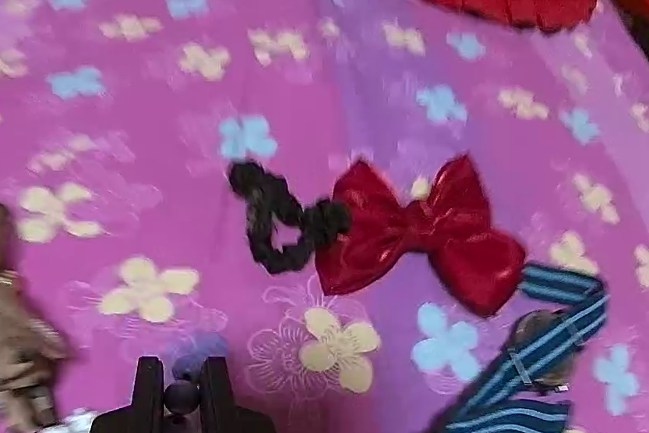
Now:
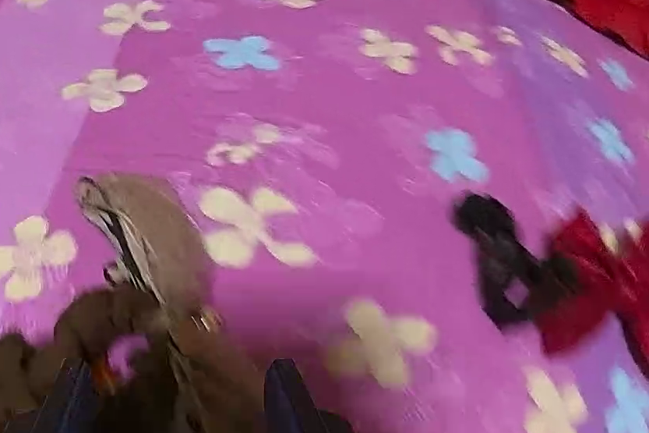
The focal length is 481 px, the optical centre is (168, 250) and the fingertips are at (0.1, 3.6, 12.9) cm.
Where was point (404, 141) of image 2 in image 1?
[198, 132]
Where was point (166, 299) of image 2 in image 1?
out of view
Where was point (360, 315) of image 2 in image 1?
[132, 269]
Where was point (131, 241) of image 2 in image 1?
out of view
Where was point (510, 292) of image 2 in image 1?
[274, 240]
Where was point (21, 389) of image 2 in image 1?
out of view
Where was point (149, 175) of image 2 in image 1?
out of view
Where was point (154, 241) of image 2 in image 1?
out of view
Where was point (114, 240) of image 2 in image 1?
out of view
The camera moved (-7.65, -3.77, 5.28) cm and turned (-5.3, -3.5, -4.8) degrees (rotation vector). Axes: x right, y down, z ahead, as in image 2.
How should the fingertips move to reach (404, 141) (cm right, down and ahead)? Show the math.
Match in image 1: (198, 132)
Lens distortion: too large to triangulate
Depth ≈ 21.5 cm
Right of the camera ≈ 11.8 cm
Down from the camera ≈ -5.4 cm
From the fingertips = (right, down, depth) − fingertips = (11.8, -5.4, 21.5) − (0.1, 3.6, 12.9) = (11.7, -9.0, 8.6) cm
Would closing now pinch that exact spot? no
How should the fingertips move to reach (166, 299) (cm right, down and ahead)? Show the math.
Match in image 1: out of view, so can't triangulate
Depth ≈ 15.8 cm
Right of the camera = (x − centre x) × depth / focal length = (166 − 168) × 15.8 / 481 = -0.1 cm
Down from the camera = (y − centre y) × depth / focal length = (299 − 250) × 15.8 / 481 = 1.6 cm
From the fingertips = (right, down, depth) − fingertips = (-0.1, 1.6, 15.8) − (0.1, 3.6, 12.9) = (-0.2, -2.0, 2.9) cm
Would closing now pinch that exact spot? no
